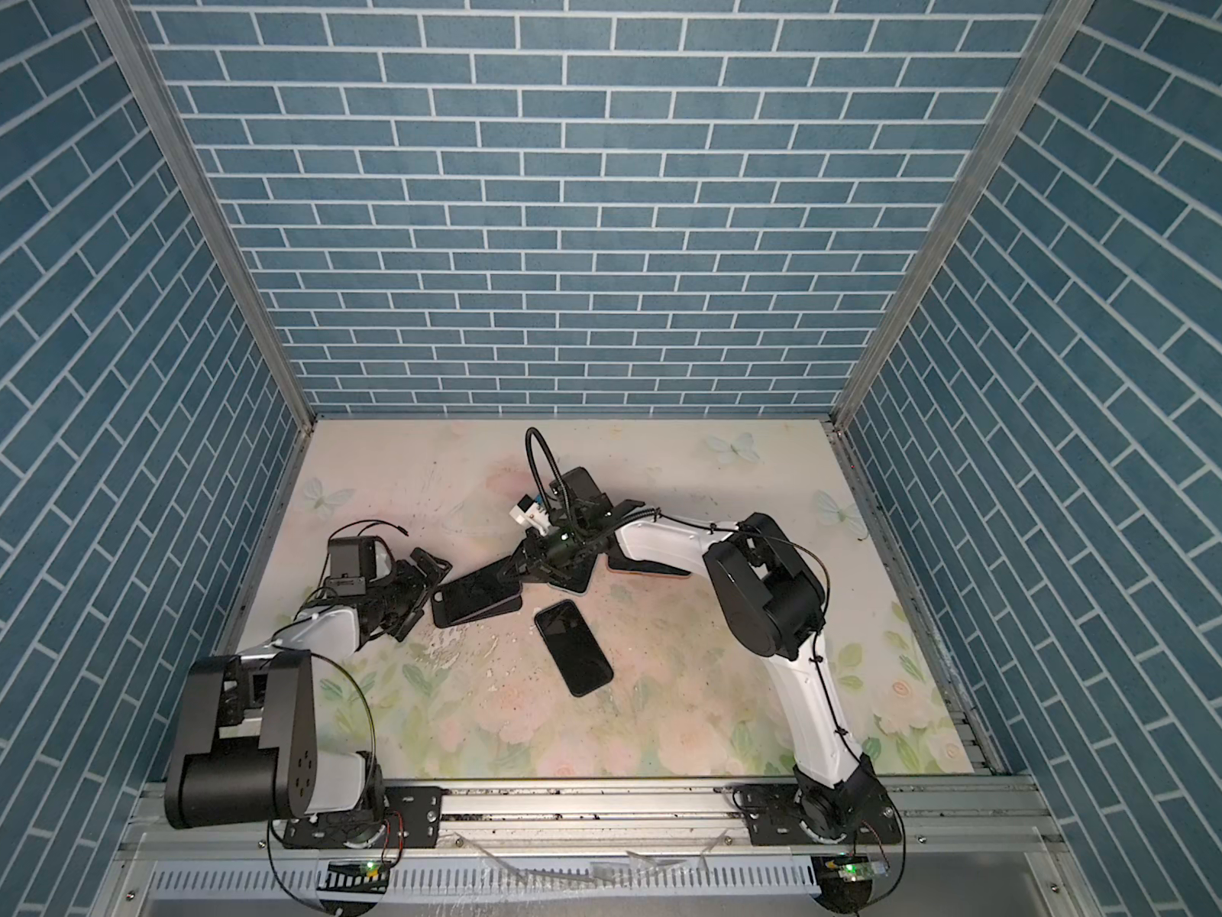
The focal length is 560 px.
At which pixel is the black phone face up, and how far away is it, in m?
(577, 656), 0.892 m
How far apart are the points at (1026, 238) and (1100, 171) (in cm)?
11.5
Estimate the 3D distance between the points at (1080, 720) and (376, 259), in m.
1.229
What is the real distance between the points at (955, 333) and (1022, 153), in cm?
26.1
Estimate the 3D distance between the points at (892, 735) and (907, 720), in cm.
3.6
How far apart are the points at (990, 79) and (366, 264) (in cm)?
97.7
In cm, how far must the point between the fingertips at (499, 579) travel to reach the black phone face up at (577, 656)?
17.4
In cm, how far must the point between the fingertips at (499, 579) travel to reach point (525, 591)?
7.2
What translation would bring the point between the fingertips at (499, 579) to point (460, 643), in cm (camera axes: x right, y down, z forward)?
-6.3, 10.2, -0.7
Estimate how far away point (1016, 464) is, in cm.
80.5
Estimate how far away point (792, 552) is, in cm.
60.4
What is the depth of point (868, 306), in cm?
106.5
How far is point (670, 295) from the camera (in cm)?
104.4
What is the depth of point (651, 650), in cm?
90.3
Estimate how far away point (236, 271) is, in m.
0.970
